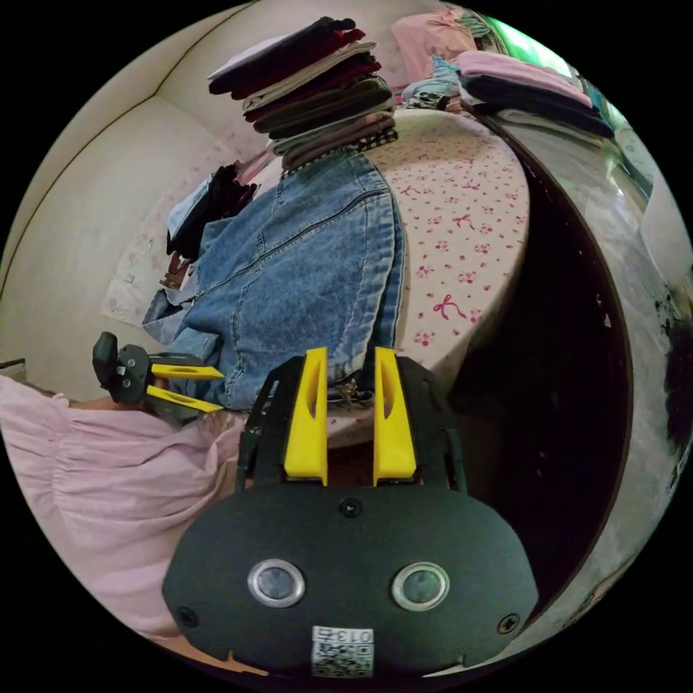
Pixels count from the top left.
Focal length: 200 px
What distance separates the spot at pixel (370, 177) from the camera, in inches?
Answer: 11.6in
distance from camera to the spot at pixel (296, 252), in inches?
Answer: 12.8in
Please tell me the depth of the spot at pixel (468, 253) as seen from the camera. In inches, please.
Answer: 7.8in
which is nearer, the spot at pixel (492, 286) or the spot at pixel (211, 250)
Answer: The spot at pixel (492, 286)
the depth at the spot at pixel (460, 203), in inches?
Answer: 8.6in
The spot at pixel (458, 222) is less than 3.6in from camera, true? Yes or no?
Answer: No
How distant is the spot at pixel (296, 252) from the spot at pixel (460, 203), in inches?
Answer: 10.8in
